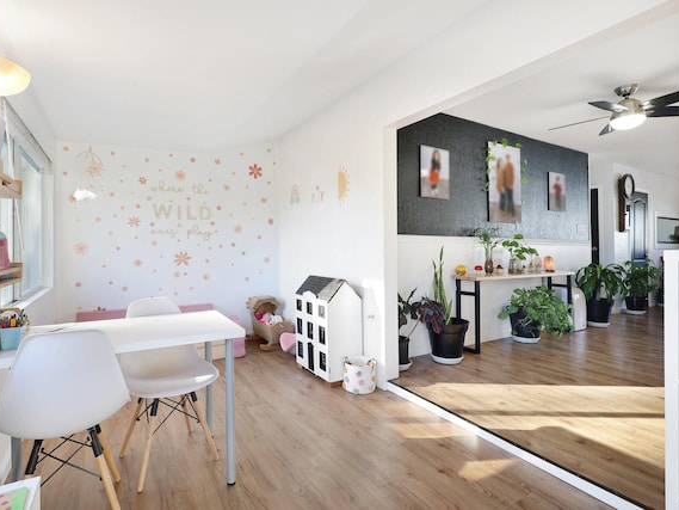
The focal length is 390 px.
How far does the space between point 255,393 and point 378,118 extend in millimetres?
2282

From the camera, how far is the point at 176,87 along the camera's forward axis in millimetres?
2611

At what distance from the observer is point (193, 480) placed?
6.03 ft

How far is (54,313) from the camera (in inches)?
137

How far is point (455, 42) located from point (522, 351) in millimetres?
2918

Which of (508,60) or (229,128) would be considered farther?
(229,128)

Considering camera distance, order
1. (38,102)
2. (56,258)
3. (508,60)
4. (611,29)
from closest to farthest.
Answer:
(611,29)
(508,60)
(38,102)
(56,258)

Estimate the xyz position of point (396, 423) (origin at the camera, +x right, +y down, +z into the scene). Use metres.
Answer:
(0.35, 1.04, 2.41)

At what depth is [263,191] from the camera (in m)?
4.66

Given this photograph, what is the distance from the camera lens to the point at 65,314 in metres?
3.68

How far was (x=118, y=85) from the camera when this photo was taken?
2.49 m

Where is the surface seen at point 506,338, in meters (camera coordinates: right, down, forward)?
(1.85, 0.93, 4.37)

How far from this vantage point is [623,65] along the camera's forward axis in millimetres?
2872

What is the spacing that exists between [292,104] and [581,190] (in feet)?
13.8

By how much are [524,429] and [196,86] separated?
2984mm

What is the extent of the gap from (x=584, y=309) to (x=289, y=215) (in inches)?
148

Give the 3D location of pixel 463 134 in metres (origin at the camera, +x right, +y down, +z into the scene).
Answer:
(1.28, -1.25, 4.05)

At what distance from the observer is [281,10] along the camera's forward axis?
1898 millimetres

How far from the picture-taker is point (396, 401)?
2.75m

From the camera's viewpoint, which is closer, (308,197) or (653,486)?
(653,486)

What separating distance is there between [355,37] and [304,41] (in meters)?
0.35

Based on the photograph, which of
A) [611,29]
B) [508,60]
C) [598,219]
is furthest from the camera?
[598,219]

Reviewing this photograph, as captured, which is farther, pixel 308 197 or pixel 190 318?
pixel 308 197
